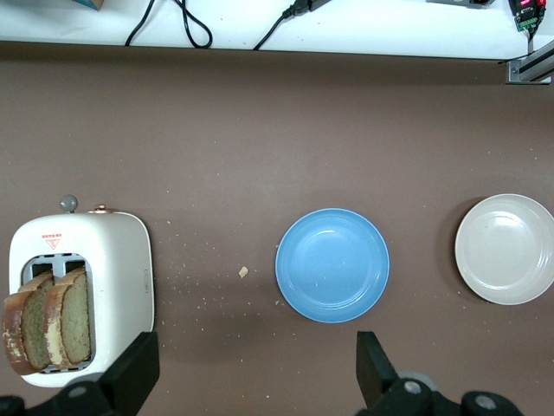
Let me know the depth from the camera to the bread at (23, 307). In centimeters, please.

Maybe 37.2 cm.

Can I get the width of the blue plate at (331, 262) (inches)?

It's about 7.8 in across.

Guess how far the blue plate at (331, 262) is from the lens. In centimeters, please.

Roughly 59.5 cm.

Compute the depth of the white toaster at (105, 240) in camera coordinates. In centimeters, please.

Somewhere near 43.7 cm.

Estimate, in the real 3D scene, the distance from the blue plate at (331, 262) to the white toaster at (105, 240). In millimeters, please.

Around 361 mm, point to point.

